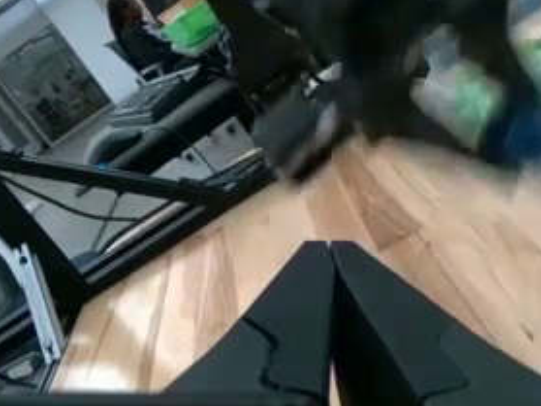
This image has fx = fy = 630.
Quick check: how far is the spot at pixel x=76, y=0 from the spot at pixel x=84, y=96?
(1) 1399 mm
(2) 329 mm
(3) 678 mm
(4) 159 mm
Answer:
(3)
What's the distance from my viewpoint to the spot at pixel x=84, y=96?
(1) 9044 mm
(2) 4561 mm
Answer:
(2)
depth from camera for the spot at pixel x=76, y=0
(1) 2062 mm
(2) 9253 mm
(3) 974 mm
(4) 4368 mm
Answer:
(4)
